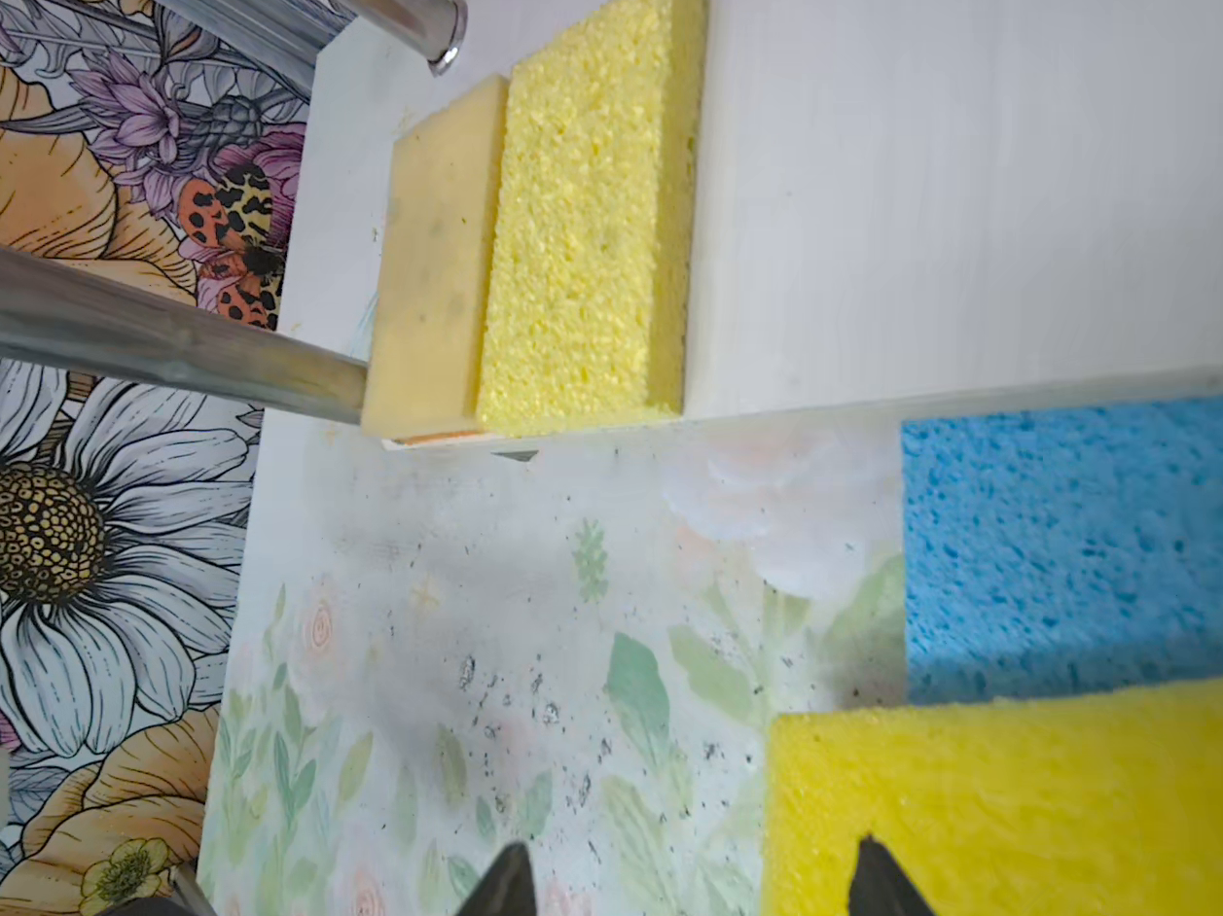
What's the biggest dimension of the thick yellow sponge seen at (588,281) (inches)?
About 4.8 in.

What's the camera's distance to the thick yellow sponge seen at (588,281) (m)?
Around 0.191 m.

